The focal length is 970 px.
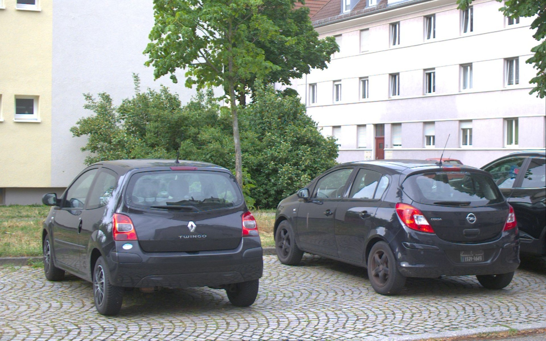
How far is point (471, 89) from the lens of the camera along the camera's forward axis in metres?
52.6

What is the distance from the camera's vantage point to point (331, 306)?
10.3 metres

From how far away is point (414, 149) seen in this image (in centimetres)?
5720

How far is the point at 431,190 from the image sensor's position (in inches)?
426

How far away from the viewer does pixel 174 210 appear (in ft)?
30.3

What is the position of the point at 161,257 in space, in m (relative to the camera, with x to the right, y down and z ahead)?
(-1.03, 0.85, 9.17)

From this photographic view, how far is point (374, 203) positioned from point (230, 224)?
2510 mm

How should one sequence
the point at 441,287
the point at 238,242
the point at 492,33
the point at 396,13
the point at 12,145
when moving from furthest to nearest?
the point at 396,13, the point at 492,33, the point at 12,145, the point at 441,287, the point at 238,242

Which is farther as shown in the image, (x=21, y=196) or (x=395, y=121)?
(x=395, y=121)

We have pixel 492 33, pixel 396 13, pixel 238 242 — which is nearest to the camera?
pixel 238 242

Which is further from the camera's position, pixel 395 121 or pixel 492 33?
pixel 395 121

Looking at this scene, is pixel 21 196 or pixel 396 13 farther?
pixel 396 13

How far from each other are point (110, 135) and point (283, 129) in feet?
14.2

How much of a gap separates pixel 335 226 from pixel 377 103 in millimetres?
49610

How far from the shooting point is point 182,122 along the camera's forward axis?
75.3 ft

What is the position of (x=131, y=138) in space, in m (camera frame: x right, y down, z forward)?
(-3.28, -0.66, 22.79)

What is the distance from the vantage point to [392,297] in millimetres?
10714

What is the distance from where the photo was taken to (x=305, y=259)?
12867mm

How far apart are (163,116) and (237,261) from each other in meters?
13.8

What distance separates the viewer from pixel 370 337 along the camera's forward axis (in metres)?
8.84

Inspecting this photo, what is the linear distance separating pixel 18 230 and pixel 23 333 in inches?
322

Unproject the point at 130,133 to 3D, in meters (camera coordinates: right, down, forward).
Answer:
(-3.31, -0.79, 22.98)

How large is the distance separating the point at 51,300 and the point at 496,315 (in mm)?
4653
